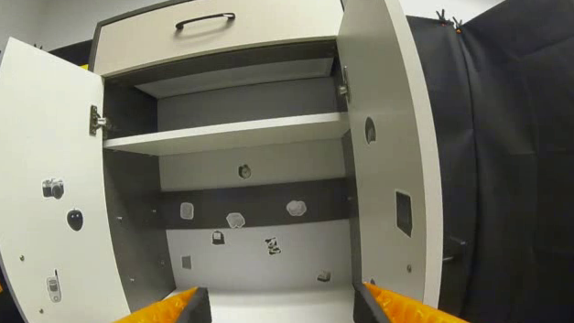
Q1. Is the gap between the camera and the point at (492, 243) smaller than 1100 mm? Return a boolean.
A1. True

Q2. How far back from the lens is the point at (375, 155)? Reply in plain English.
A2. The range from the camera to the point at (375, 155) is 155 mm.

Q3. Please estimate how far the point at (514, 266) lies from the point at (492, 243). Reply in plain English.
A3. In the real scene, the point at (514, 266) and the point at (492, 243) are separated by 79 mm, point to point.

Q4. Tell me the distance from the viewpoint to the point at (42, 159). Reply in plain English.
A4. By my estimate, the point at (42, 159) is 155 mm from the camera.

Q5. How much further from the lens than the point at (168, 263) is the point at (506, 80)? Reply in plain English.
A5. Relative to the camera, the point at (506, 80) is deeper than the point at (168, 263) by 84 mm.

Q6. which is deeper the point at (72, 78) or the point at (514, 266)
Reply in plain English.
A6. Between the point at (514, 266) and the point at (72, 78), the one that lies farther from the camera is the point at (514, 266).

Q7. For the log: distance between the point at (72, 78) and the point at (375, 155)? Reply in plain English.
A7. The point at (72, 78) and the point at (375, 155) are 242 mm apart.

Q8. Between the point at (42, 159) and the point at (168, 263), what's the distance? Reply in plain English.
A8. The distance of the point at (42, 159) from the point at (168, 263) is about 259 mm.

